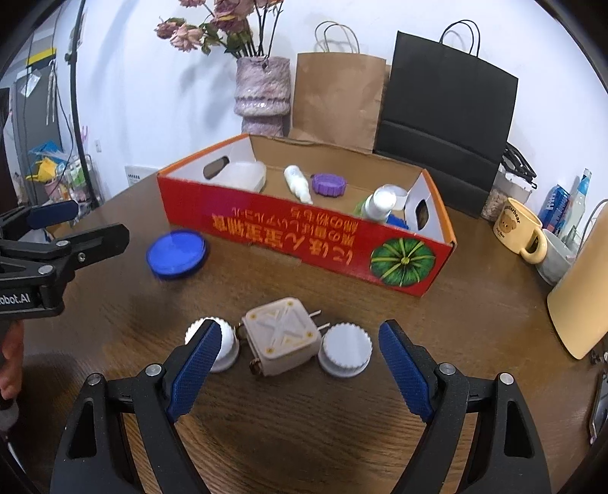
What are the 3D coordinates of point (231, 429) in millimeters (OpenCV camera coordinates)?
(-45, 111, 115)

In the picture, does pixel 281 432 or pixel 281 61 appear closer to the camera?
pixel 281 432

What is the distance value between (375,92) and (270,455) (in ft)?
1.83

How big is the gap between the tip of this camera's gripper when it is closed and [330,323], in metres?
0.06

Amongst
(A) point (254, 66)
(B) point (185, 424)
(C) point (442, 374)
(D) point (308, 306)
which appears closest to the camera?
(C) point (442, 374)

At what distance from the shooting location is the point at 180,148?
0.71m

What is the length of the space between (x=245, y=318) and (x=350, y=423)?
10.2 cm

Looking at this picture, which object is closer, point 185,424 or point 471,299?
point 185,424

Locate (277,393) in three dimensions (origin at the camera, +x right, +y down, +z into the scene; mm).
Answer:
(-16, 93, 139)

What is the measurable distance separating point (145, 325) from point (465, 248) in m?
0.41

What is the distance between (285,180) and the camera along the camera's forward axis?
1.265 feet

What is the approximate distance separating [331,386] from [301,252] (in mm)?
129

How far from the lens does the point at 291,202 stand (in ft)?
0.63

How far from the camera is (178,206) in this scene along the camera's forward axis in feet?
0.81

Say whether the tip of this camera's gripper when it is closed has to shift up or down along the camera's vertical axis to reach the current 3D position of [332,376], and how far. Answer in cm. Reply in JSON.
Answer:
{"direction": "down", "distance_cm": 5.0}

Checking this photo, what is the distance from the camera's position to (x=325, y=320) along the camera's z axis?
0.618 ft

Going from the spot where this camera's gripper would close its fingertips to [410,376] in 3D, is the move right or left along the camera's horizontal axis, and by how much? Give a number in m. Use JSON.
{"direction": "right", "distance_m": 0.040}

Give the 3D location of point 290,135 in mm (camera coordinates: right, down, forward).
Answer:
(-27, -291, 504)

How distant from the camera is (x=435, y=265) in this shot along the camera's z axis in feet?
0.60

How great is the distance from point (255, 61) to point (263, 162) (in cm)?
23.3

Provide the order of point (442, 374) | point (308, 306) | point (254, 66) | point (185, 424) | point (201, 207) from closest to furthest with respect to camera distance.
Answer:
point (442, 374)
point (185, 424)
point (308, 306)
point (201, 207)
point (254, 66)

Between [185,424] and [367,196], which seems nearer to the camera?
[185,424]

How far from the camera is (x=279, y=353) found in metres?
0.13

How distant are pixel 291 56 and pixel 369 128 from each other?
0.28 m

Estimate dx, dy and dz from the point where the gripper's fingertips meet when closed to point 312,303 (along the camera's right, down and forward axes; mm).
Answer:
(9, 4, 73)

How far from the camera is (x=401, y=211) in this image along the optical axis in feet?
1.13

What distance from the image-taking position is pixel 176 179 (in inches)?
8.66
